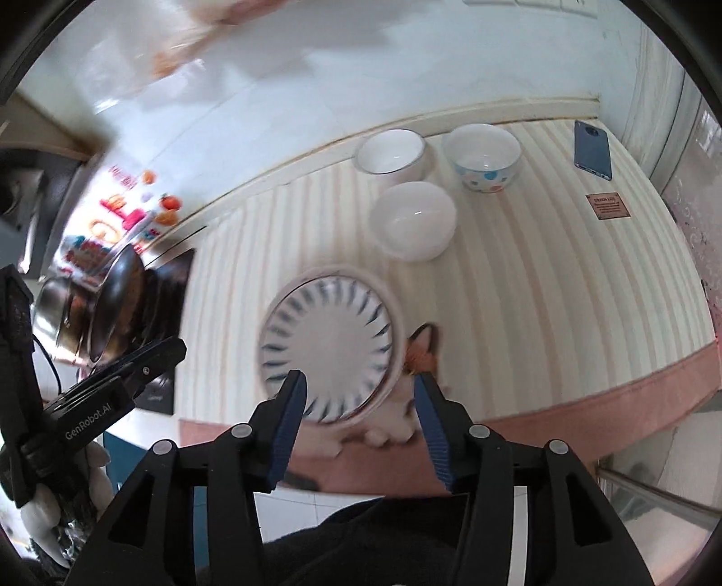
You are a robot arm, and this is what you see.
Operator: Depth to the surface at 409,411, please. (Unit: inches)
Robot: Around 12.1 in.
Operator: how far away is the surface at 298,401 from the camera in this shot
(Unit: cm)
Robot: Looks like 10.2 cm.
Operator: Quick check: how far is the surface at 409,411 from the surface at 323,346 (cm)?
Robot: Looks like 13.7 cm.
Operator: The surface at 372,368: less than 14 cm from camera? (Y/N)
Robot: N.
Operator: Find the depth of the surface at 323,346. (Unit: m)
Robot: Somewhere near 0.360 m.
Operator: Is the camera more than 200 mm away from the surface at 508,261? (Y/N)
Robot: Y.
